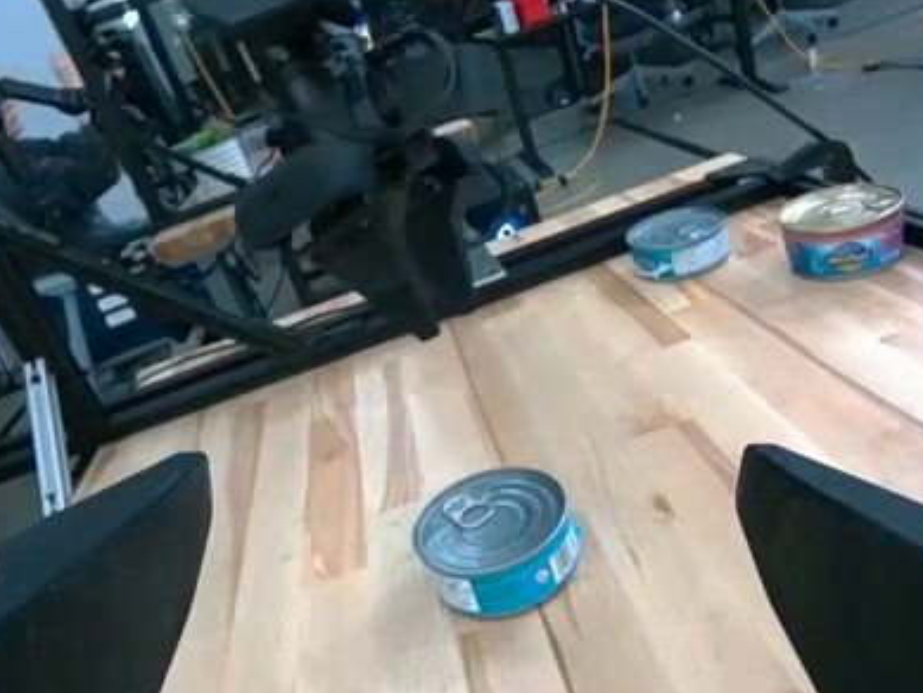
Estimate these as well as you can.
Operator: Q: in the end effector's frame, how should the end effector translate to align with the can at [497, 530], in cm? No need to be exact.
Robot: Right 3 centimeters; down 17 centimeters.
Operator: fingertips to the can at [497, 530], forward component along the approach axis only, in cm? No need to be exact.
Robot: 25 centimeters.
